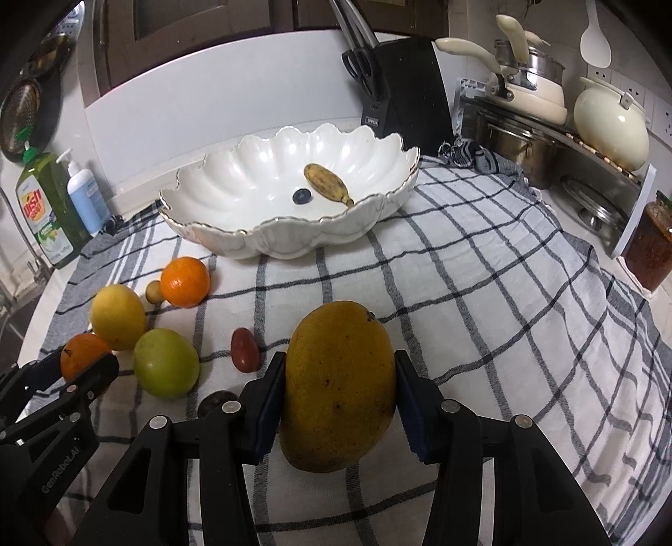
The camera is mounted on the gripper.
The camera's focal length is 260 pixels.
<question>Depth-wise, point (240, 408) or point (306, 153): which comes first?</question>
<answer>point (240, 408)</answer>
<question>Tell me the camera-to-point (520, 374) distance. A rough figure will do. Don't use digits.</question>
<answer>one hundred forty-four millimetres</answer>
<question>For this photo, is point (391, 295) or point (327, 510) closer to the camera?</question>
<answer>point (327, 510)</answer>
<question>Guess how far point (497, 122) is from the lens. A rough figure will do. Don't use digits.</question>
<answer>three hundred twenty-three millimetres</answer>
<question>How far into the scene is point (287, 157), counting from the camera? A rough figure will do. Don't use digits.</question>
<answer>three hundred forty-four millimetres</answer>
